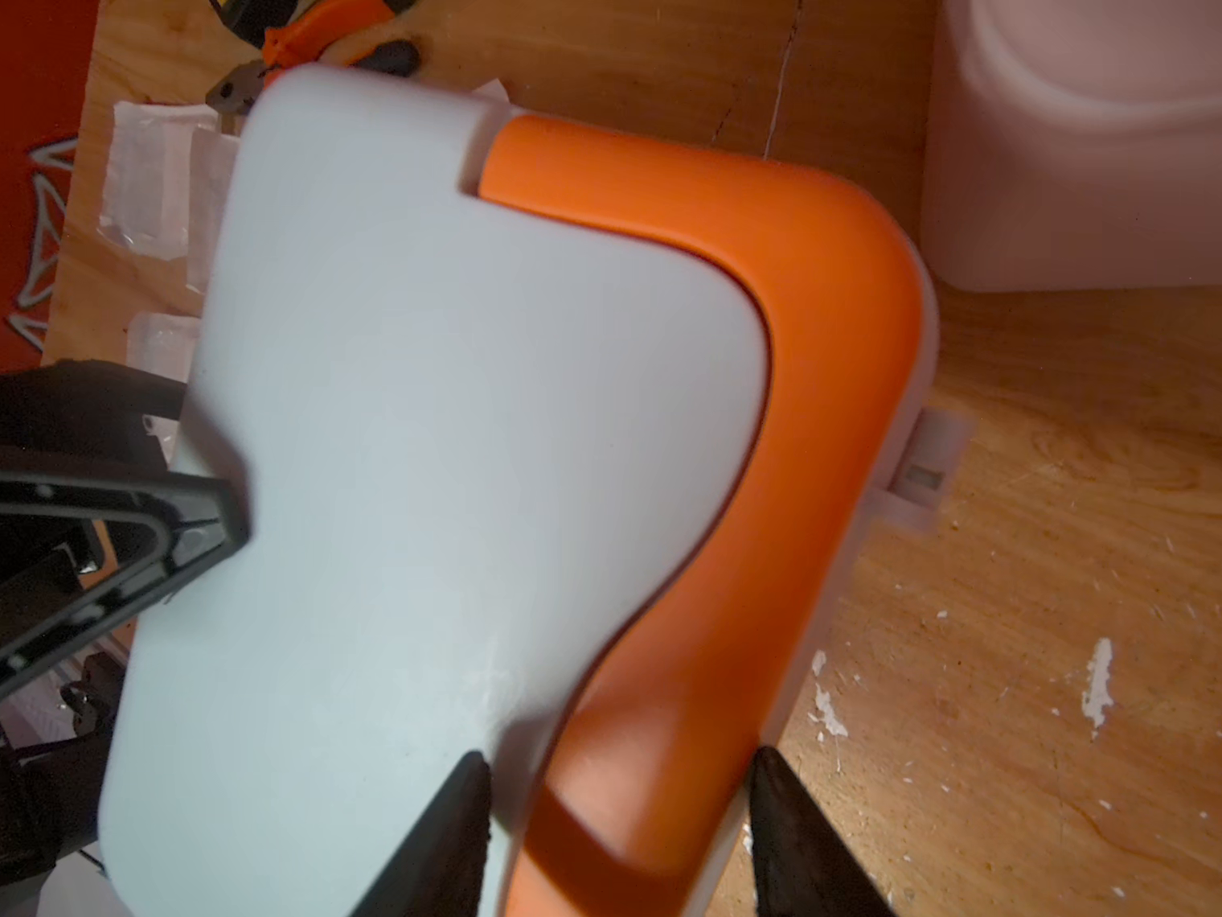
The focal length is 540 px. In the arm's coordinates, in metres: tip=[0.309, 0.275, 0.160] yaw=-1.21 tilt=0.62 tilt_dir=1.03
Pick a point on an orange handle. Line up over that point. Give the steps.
Orange handle: pixel (810, 400)
Going straight down, the gripper lands at: (627, 780)
Offset right in the image ≈ 0.031 m
Offset up in the image ≈ 0.061 m
Image right, in the arm's axes = (cos(yaw), sin(yaw)) = (cos(-1.21), sin(-1.21)) = (0.353, -0.936)
Image up, in the arm's axes = (-sin(yaw), cos(yaw)) = (0.936, 0.353)
Move = offset right × image right + offset up × image up = 0.031 × (0.353, -0.936) + 0.061 × (0.936, 0.353) = (0.068, -0.007) m
Target = tip + move = (0.309, 0.275) + (0.068, -0.007) = (0.377, 0.268) m
Length of the move = √(0.068² + (-0.007)²) = 0.068 m
Lined up already (within 0.02 m)? 0.068 ≥ 0.02, so no
